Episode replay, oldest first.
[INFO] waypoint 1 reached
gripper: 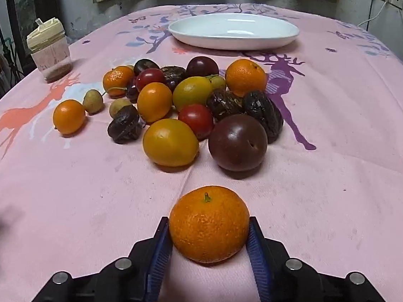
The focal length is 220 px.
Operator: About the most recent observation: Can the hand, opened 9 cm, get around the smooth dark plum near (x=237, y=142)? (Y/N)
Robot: Y
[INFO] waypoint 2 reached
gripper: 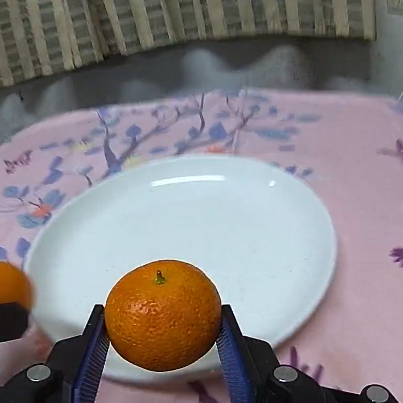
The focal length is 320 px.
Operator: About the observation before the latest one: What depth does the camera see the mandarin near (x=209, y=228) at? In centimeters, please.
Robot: Roughly 10.0 cm
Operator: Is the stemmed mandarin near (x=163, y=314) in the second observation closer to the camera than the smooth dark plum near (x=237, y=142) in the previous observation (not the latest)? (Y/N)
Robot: Y
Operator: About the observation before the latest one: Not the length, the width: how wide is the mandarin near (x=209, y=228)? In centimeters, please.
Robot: Roughly 4.0 cm
